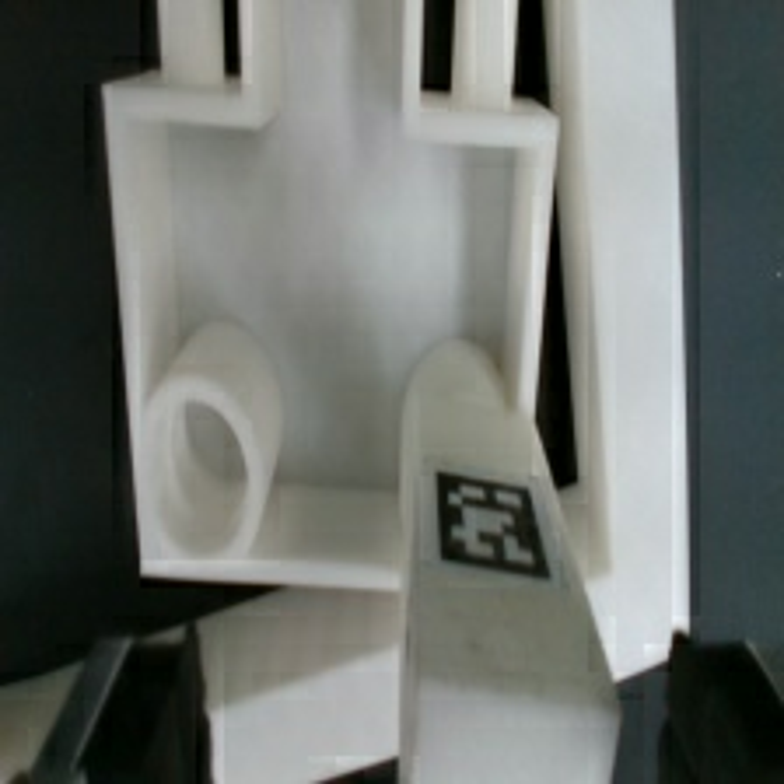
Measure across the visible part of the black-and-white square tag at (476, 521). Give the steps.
True span ≈ 1.9 cm
Edges: (439, 515), (539, 533)
Apparent span = √((539 - 439)² + (533 - 515)²) = 102 px
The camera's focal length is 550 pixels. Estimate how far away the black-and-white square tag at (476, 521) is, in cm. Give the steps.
Distance from the camera = focal length · true span / apparent span = 550 · 1.9 / 102 = 10.2 cm
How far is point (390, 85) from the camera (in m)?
0.150
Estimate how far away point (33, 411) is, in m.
0.169
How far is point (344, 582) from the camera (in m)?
0.154
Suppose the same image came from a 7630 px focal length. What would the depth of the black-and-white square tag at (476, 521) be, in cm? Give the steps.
Distance from the camera = focal length · true span / apparent span = 7630 · 1.9 / 102 = 142.1 cm
